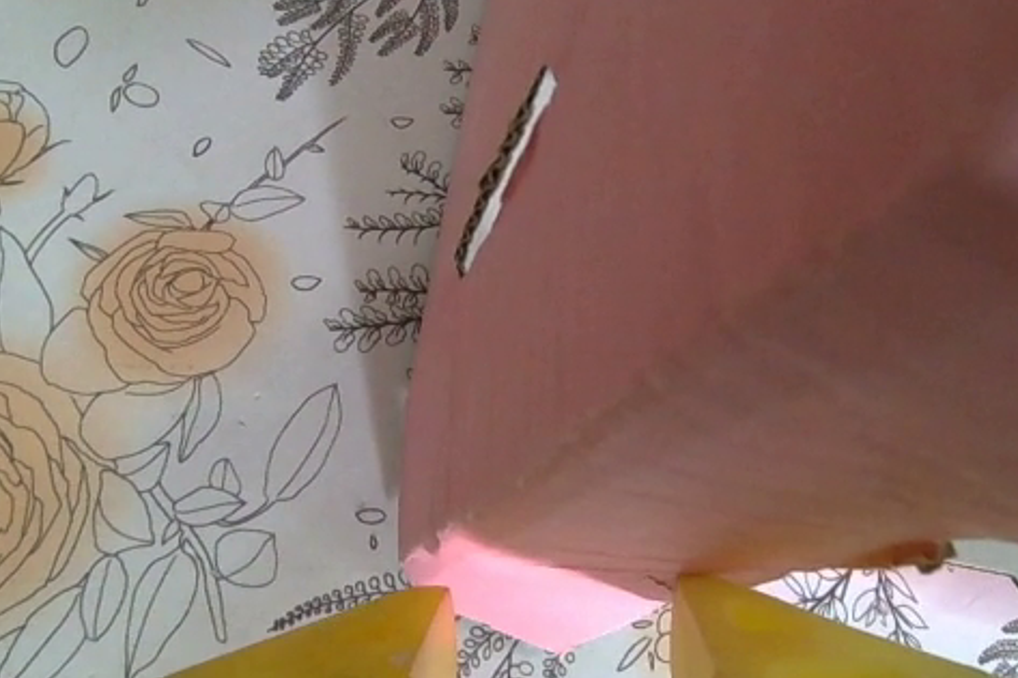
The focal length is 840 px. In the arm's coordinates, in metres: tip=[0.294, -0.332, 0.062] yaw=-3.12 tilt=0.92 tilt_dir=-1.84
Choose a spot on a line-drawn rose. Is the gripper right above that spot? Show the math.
Line-drawn rose: at (171, 311)
Going straight down, the gripper lands at: (503, 636)
Error right in the picture: about -0.051 m
Error up in the picture: about 0.049 m
Picture right, in the arm's axes = (cos(yaw), sin(yaw)) = (cos(-3.12), sin(-3.12)) = (-1.000, -0.022)
Picture up, in the arm's axes = (-sin(yaw), cos(yaw)) = (0.022, -1.000)
Move = error right * picture right + error up * picture up = -0.051 * (-1.000, -0.022) + 0.049 * (0.022, -1.000) = (0.052, -0.048) m
Goal = tip + move = (0.294, -0.332) + (0.052, -0.048) = (0.346, -0.380) m
Length of the move = sqrt(0.052^2 + (-0.048)^2) = 0.071 m
Lined up (within 0.02 m)? 0.071 >= 0.02, so no
